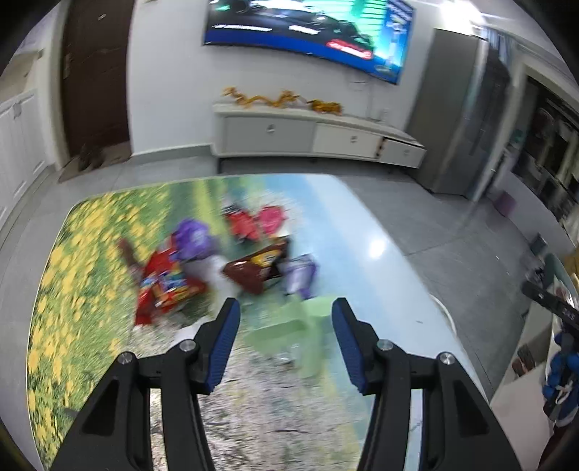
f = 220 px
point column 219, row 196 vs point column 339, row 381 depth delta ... 17.3 centimetres
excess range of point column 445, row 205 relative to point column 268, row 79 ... 51.0 centimetres
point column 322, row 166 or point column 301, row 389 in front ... point column 301, row 389
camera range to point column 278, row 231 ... 29.0 centimetres
